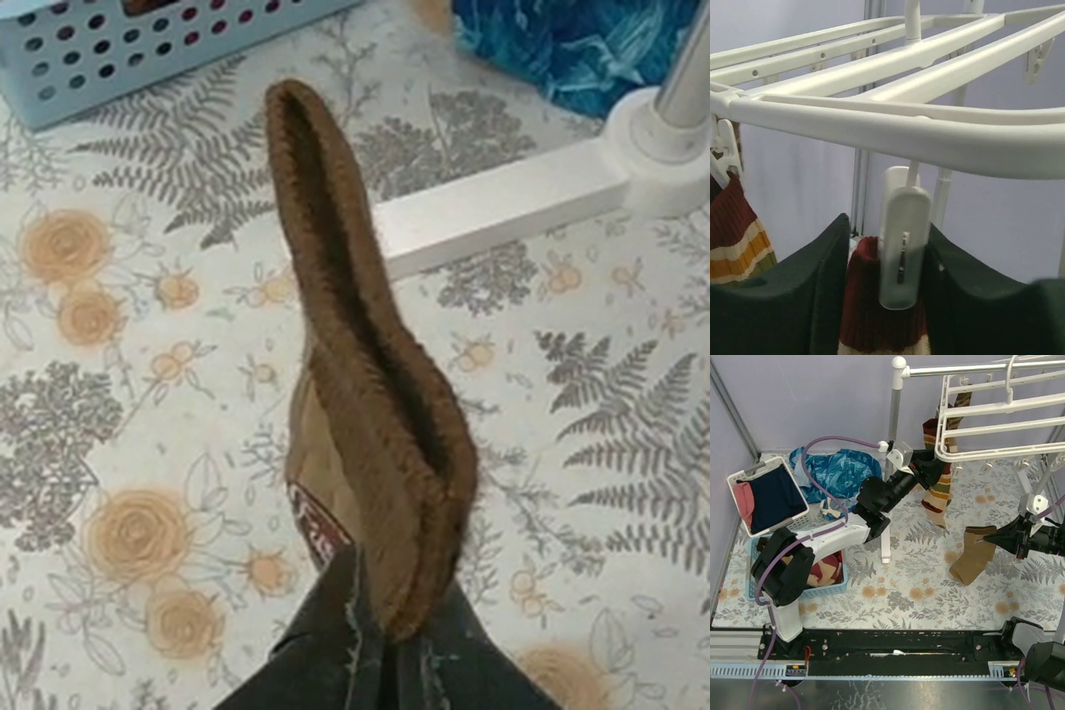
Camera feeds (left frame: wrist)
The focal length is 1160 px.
From the viewpoint of this photo, the surface at (x=518, y=84) is 0.590 m away.
Going straight from the surface at (x=186, y=628) to the table at (x=164, y=392) covers 0.105 m.
The real-world distance between the surface at (x=636, y=36) and the surface at (x=124, y=188) is approximately 0.262 m.
The distance from the camera to the surface at (x=38, y=167) comes out to 0.555 m.
The camera depth at the table at (x=164, y=392) is 0.495 m.
Measured from the camera, the closer of the surface at (x=186, y=628) and the surface at (x=124, y=188) is the surface at (x=186, y=628).
